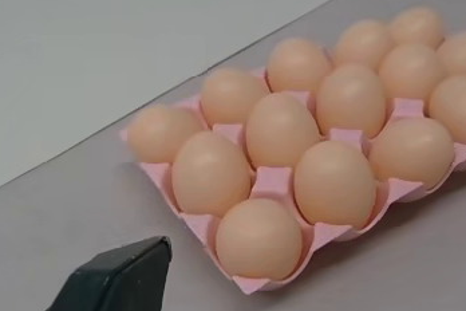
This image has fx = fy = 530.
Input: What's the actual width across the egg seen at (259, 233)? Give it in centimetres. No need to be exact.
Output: 4 centimetres
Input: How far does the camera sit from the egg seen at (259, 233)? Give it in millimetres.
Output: 230 millimetres
